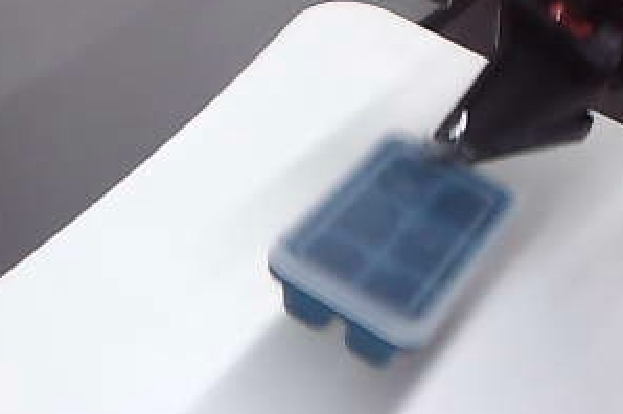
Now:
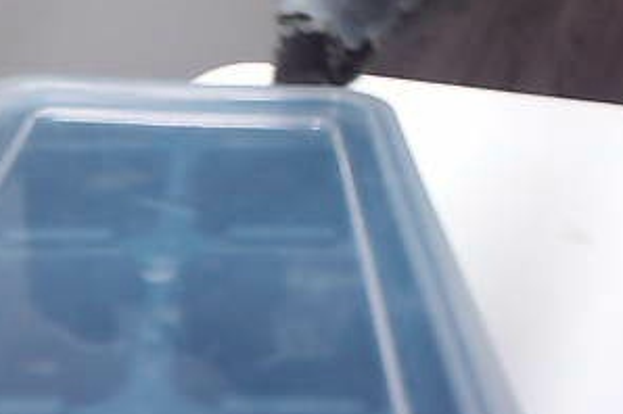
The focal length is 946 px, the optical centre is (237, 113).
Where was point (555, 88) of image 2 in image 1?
hidden
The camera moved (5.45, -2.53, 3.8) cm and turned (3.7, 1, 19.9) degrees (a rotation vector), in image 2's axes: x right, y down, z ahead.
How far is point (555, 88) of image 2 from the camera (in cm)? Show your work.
In image 1: hidden, so can't triangulate
Depth by eye ≈ 160.6 cm
